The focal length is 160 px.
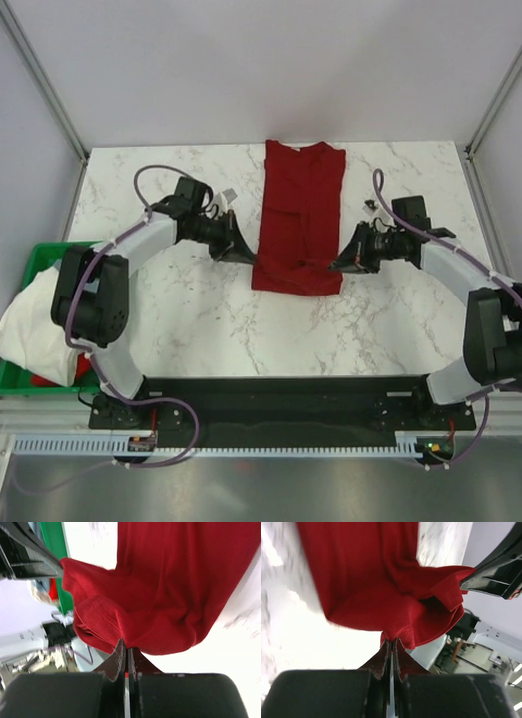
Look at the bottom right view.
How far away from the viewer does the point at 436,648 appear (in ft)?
3.098

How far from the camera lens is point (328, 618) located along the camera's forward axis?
0.202 metres

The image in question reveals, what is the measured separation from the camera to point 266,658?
167 millimetres

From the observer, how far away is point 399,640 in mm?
133

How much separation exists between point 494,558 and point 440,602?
0.354 ft

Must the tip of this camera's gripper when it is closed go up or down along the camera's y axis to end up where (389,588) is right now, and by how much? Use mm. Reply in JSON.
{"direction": "up", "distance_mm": 66}

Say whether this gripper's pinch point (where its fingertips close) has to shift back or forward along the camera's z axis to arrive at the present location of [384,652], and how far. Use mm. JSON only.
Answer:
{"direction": "back", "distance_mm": 46}

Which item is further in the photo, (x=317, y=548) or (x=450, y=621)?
(x=450, y=621)

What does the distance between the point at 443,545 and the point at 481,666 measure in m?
3.982

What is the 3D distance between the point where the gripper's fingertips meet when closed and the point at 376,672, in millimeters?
77

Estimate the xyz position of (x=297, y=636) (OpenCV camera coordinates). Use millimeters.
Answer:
(-113, 19, 185)

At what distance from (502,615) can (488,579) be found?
612 mm

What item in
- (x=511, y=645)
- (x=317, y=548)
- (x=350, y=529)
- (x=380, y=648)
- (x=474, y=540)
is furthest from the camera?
(x=474, y=540)

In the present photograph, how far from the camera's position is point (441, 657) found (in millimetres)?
3809

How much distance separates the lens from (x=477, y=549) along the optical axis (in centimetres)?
64.7

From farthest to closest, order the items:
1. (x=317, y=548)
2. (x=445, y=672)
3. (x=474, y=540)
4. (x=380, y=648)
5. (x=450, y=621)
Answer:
1. (x=445, y=672)
2. (x=474, y=540)
3. (x=450, y=621)
4. (x=317, y=548)
5. (x=380, y=648)

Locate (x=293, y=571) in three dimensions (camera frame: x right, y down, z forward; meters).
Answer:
(-0.097, -0.048, 0.153)

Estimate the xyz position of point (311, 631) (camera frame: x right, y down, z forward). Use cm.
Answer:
(-10.2, 1.4, 19.9)

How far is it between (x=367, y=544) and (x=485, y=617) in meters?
0.775

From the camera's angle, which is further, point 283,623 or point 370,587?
point 370,587

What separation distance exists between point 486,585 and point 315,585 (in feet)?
0.821

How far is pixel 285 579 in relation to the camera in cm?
15.1

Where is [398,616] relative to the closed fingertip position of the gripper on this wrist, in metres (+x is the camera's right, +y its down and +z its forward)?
(0.007, -0.023, 0.014)

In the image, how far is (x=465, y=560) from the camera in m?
0.703

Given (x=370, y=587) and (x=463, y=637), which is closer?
(x=370, y=587)

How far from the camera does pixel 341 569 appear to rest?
188 mm

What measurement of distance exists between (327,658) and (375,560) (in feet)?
0.531
